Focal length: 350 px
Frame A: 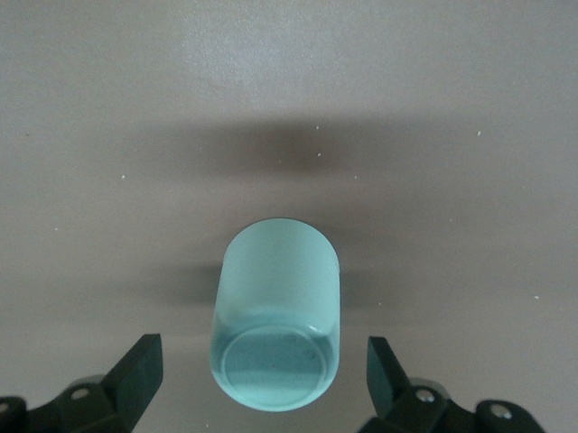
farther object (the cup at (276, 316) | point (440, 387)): Point (440, 387).
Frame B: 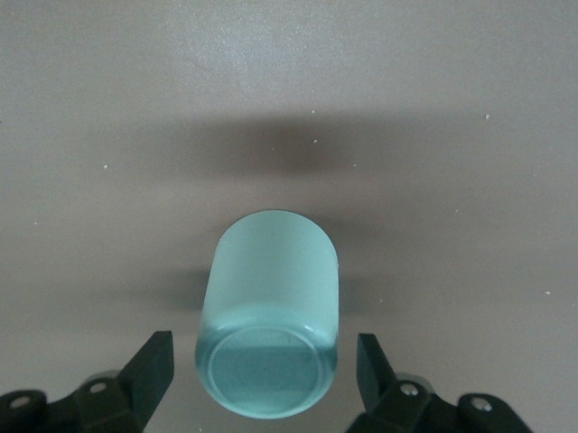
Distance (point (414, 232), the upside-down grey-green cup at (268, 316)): 11.4 cm.
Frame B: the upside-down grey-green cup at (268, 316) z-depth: 12.4 cm.
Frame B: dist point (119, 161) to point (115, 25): 6.6 cm.
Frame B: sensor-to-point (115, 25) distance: 16.7 cm.
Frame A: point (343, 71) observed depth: 18.3 cm.
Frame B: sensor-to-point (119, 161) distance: 18.9 cm.
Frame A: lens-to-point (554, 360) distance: 24.3 cm.
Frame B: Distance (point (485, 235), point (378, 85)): 10.7 cm.
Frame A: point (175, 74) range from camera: 18.5 cm.
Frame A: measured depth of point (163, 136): 19.6 cm.
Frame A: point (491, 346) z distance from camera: 24.0 cm.
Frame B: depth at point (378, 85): 17.4 cm.
